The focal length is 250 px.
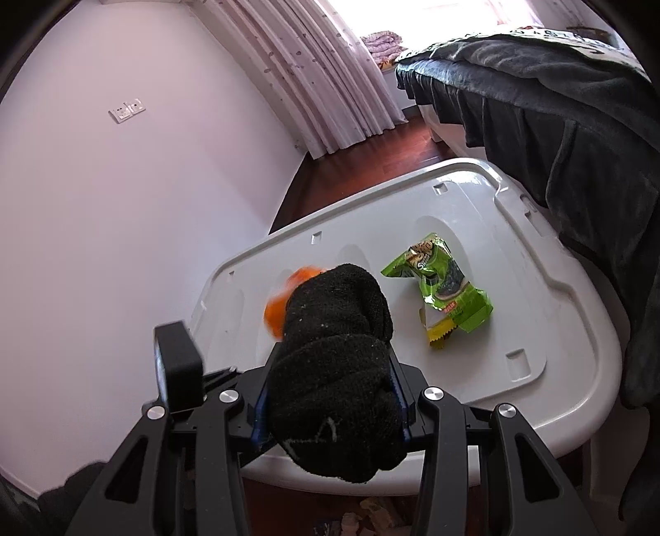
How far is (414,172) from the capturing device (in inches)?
15.71

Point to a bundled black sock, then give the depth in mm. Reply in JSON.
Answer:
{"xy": [334, 363], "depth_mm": 79}

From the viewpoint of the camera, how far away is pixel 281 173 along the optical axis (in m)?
1.511

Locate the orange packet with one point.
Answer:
(281, 305)

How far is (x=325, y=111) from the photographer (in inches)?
60.99

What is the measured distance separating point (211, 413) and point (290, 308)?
0.059 m

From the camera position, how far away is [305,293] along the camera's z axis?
113mm

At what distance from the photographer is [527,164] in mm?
247

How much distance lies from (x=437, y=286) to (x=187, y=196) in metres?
0.947

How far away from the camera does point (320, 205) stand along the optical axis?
1384 mm

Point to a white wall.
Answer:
(103, 206)

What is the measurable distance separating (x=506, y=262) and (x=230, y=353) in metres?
0.399

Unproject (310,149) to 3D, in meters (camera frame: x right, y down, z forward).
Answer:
(-0.179, -1.105, 1.834)

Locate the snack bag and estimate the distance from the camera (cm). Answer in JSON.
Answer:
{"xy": [441, 293], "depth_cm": 20.8}

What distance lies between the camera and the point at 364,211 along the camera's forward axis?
1.366ft

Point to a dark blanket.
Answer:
(557,107)

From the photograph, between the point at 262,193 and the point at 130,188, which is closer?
the point at 130,188

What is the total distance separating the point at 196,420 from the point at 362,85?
201.0cm

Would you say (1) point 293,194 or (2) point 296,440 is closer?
(2) point 296,440

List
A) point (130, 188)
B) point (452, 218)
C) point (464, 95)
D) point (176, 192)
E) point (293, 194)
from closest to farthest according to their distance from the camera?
point (452, 218)
point (464, 95)
point (130, 188)
point (176, 192)
point (293, 194)

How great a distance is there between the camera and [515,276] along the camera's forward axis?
0.211 meters

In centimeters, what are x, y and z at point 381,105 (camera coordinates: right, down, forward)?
(35.4, -132.8, 149.3)
